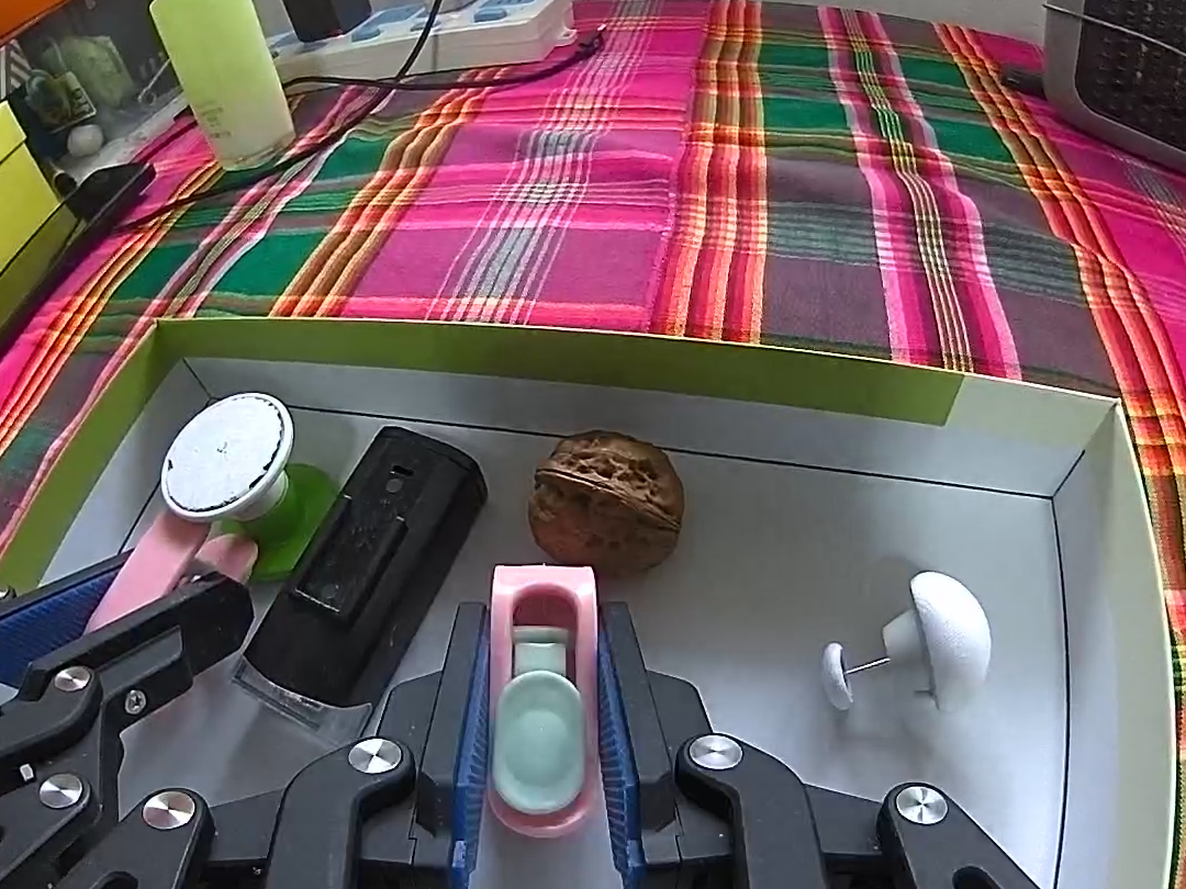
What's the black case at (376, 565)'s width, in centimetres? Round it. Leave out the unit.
3
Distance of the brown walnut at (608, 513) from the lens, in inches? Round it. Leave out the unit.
5
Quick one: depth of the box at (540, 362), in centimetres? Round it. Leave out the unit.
14
